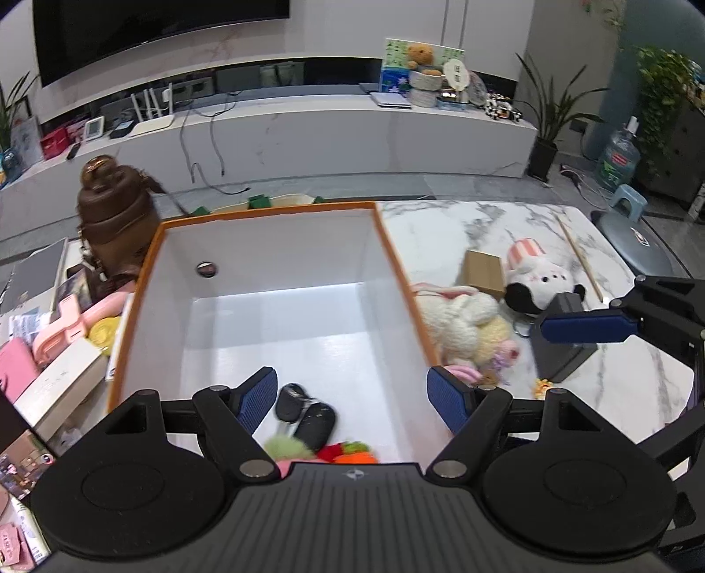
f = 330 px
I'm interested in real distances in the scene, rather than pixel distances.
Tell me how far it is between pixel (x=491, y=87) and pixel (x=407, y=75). 49.8 centimeters
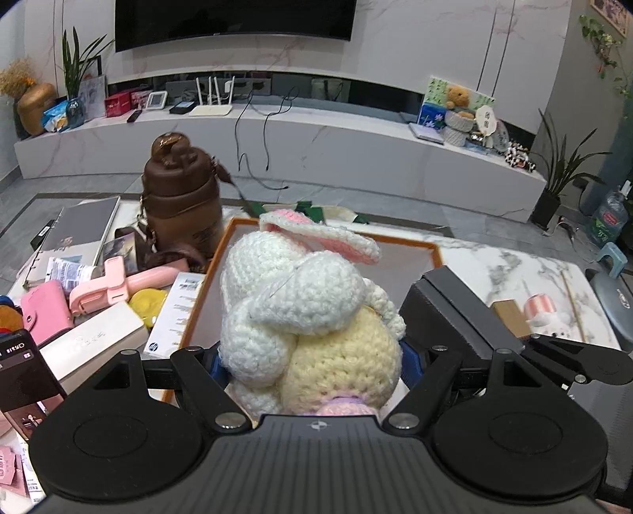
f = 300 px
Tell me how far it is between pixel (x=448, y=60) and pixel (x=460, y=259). 124.5 centimeters
